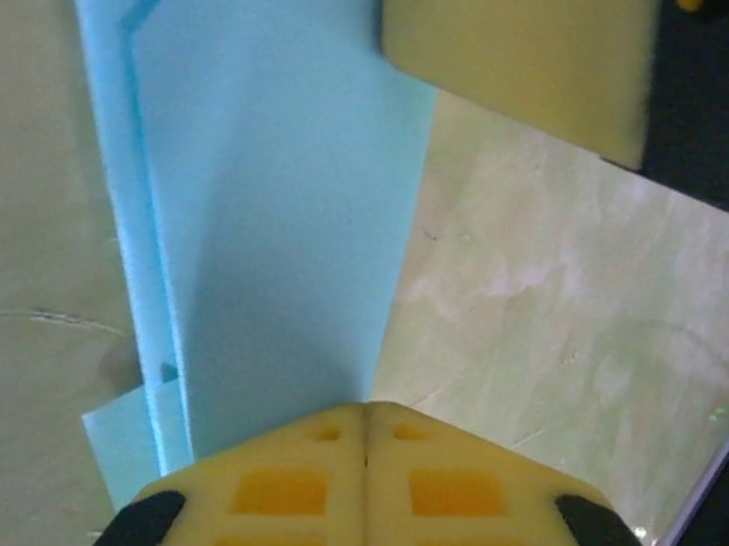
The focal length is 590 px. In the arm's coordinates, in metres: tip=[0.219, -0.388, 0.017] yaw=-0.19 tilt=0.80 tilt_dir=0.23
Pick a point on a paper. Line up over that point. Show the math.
Paper: at (270, 153)
Going straight down, the gripper lands at: (355, 390)
Offset right in the image ≈ -0.017 m
Offset up in the image ≈ 0.041 m
Image right, in the arm's axes = (cos(yaw), sin(yaw)) = (cos(-0.19), sin(-0.19)) = (0.982, -0.189)
Image up, in the arm's axes = (-sin(yaw), cos(yaw)) = (0.189, 0.982)
Move = offset right × image right + offset up × image up = -0.017 × (0.982, -0.189) + 0.041 × (0.189, 0.982) = (-0.009, 0.043) m
Target = tip + move = (0.219, -0.388) + (-0.009, 0.043) = (0.210, -0.345) m
Distance to move = √((-0.009)² + 0.043²) = 0.044 m
Lined up before moving (within 0.02 m)? 0.044 ≥ 0.02, so no
